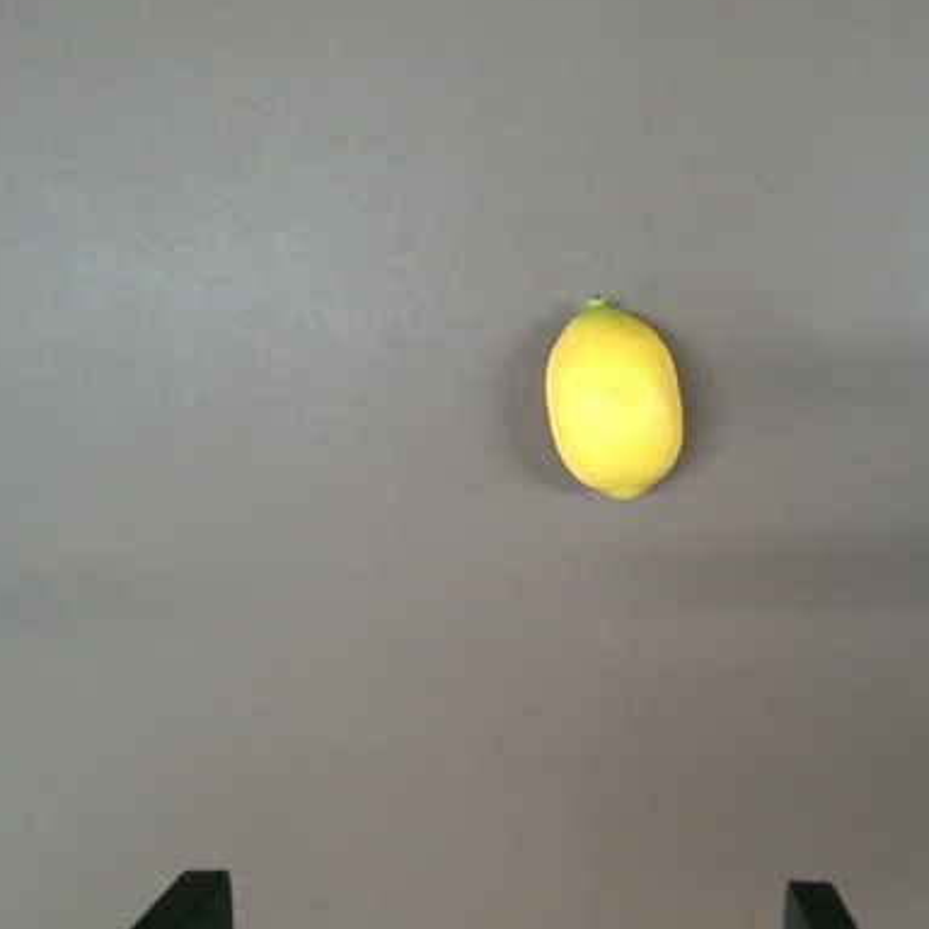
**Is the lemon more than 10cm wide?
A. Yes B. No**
B.

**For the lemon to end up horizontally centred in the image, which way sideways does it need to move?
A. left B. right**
A.

